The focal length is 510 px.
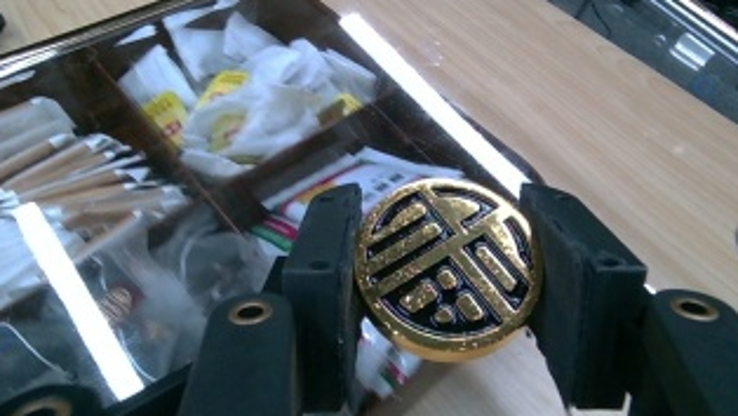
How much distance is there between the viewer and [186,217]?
23.6 cm

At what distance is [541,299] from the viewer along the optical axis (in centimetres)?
9.0

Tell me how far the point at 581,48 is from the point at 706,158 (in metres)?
0.130

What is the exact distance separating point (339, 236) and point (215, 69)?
0.253 meters

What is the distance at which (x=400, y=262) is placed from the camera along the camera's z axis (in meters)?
0.093

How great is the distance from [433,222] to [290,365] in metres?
0.046

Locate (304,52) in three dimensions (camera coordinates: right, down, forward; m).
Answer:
(-0.038, -0.092, 0.303)

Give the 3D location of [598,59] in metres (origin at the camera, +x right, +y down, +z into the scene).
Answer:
(0.184, -0.119, 0.395)

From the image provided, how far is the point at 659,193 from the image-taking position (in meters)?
0.320

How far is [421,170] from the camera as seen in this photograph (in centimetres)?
27.4

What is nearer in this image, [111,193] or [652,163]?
[111,193]

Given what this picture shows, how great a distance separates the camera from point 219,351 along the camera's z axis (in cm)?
6.3

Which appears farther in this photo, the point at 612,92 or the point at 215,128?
the point at 612,92

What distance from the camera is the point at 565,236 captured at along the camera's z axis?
8.2 centimetres

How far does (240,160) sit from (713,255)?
11.01 inches

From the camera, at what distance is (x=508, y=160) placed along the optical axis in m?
0.321

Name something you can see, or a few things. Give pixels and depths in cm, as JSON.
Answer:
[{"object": "knob", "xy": [447, 269], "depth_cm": 9.2}, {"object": "lid", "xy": [607, 83], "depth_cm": 37.9}]

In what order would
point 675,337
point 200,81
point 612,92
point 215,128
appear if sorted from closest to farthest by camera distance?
point 675,337 → point 215,128 → point 200,81 → point 612,92
